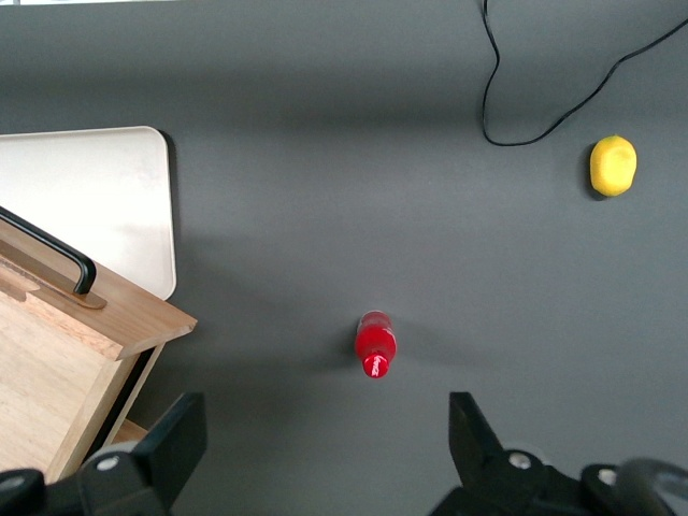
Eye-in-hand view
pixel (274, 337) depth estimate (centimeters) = 63.4
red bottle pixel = (377, 345)
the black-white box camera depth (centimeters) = Black-white box not found
